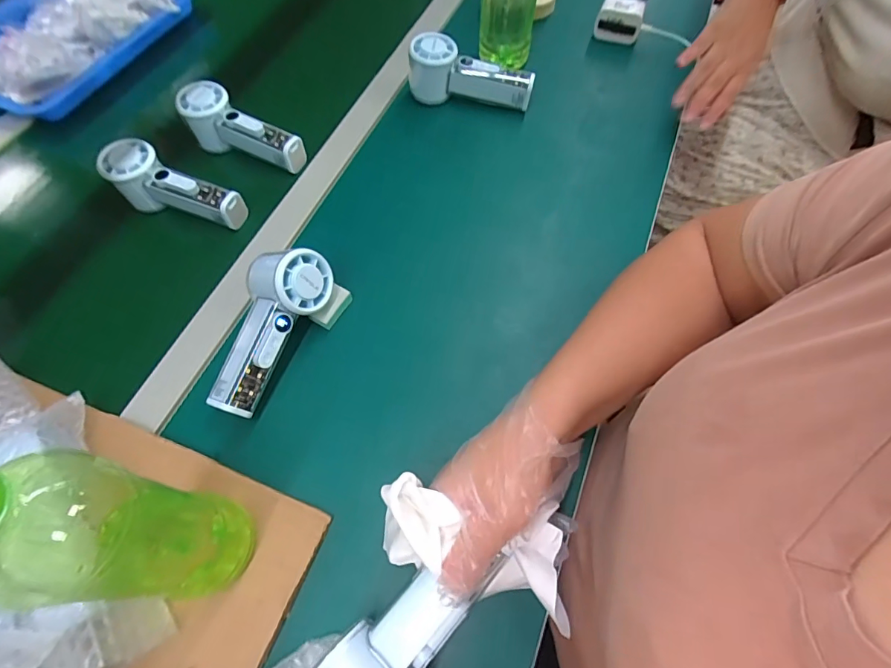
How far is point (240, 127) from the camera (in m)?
0.505
